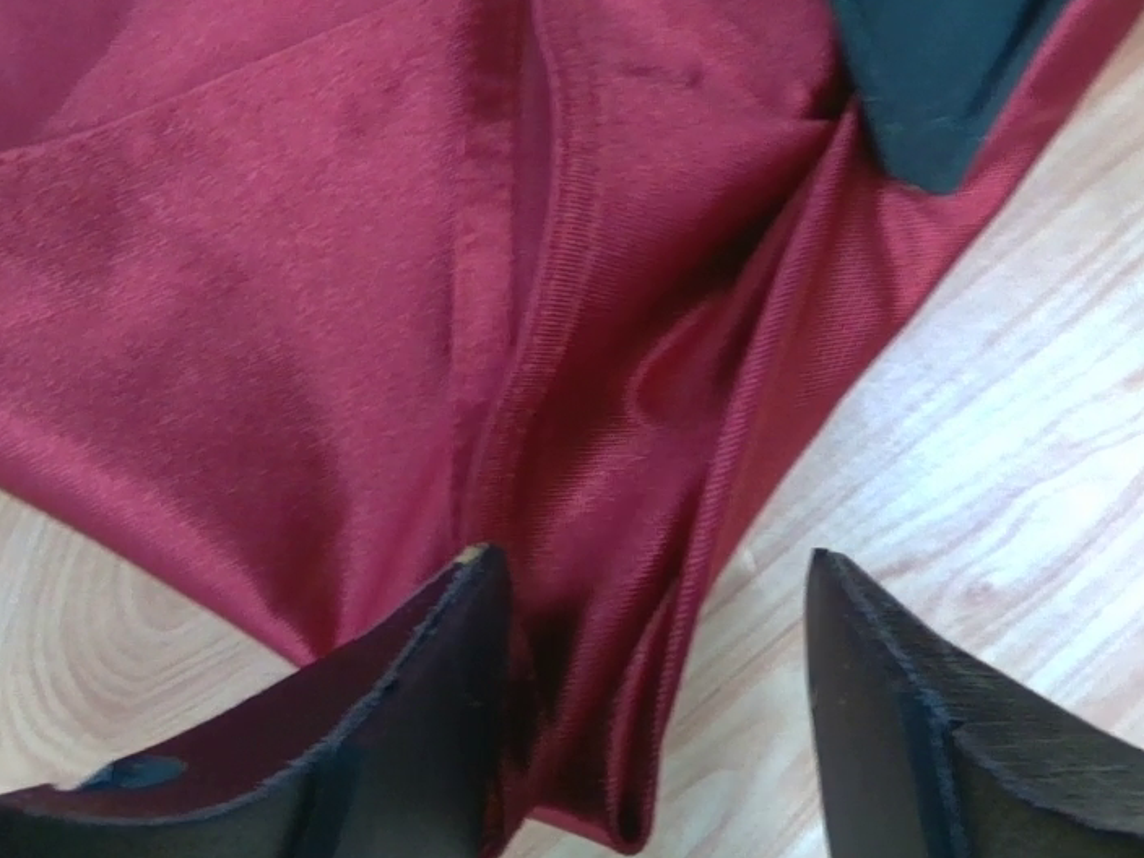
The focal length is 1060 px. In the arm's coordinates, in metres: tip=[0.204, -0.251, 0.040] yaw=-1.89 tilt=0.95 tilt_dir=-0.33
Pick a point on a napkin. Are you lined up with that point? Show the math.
Napkin: pixel (340, 267)
Spot straight below the gripper: (654, 574)
Error right in the image ~ -0.053 m
Error up in the image ~ 0.050 m
Image right, in the arm's axes = (cos(yaw), sin(yaw)) = (cos(-1.89), sin(-1.89)) = (-0.314, -0.949)
Image up, in the arm's axes = (-sin(yaw), cos(yaw)) = (0.949, -0.314)
Move = error right * image right + error up * image up = -0.053 * (-0.314, -0.949) + 0.050 * (0.949, -0.314) = (0.064, 0.035) m
New position = tip + move = (0.204, -0.251) + (0.064, 0.035) = (0.268, -0.216) m
Distance to move = sqrt(0.064**2 + 0.035**2) = 0.073 m
Lined up (within 0.02 m)? 0.073 >= 0.02, so no
